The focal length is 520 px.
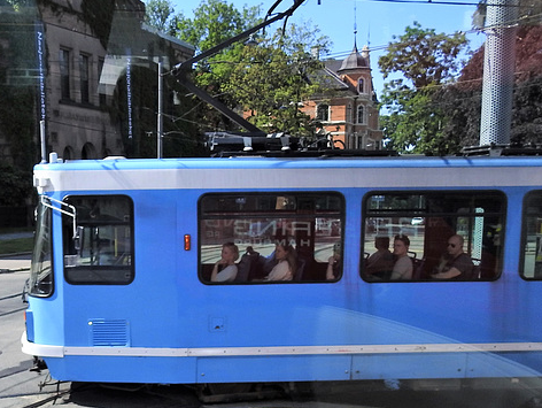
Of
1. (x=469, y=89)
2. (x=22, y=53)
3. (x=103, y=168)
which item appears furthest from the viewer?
(x=22, y=53)

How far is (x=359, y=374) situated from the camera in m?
5.41

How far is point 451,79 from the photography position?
2403 centimetres

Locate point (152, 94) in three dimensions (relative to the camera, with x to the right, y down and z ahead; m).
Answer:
(-10.20, -9.33, 44.55)

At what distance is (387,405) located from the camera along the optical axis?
18.5ft

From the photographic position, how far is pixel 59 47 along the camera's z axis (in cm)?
3566

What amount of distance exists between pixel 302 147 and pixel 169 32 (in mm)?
52982

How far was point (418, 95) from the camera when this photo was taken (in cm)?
2643

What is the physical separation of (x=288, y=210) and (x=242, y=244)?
59 centimetres

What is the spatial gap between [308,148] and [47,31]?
33556 mm

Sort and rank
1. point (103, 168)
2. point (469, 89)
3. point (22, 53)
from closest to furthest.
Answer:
point (103, 168), point (469, 89), point (22, 53)

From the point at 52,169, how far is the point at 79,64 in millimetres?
35376

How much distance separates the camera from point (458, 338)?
5.46 metres

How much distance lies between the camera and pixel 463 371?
18.0 feet

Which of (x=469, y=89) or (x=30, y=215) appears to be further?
(x=30, y=215)

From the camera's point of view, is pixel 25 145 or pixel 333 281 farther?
pixel 25 145

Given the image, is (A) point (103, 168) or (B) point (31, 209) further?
(B) point (31, 209)

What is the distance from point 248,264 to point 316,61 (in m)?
23.8

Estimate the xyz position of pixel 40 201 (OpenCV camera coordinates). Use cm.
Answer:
(-241, -2, 536)

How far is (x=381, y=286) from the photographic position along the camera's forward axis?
541 centimetres

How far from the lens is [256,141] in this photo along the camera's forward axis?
6105mm

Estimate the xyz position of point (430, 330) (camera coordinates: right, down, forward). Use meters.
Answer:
(1.65, 1.32, 5.41)

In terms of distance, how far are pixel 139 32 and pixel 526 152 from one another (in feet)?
127
